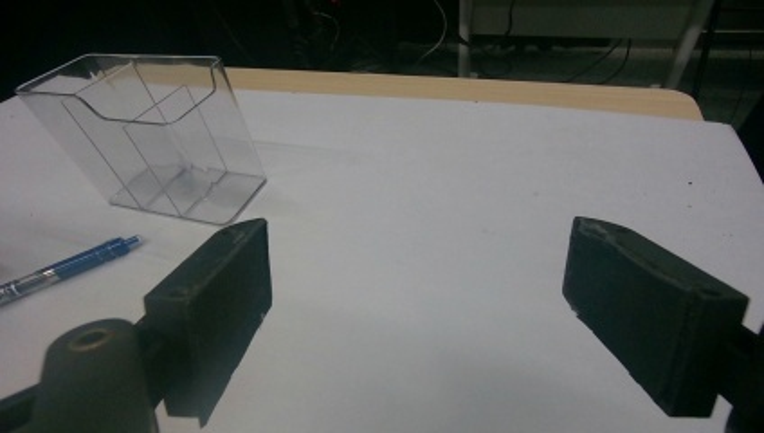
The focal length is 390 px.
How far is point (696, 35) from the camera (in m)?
1.28
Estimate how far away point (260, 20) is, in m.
1.49
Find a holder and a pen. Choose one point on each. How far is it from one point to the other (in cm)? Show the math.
Holder: at (154, 136), depth ≈ 23.4 cm
Pen: at (62, 266), depth ≈ 26.1 cm
Difference in the image plane ≈ 11.3 cm
Depth difference = 26.1 − 23.4 = 2.7 cm
Distance = √(difference in the image plane² + depth difference²) = √(11.3² + 2.7²) = 11.6 cm
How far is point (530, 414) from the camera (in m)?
0.17
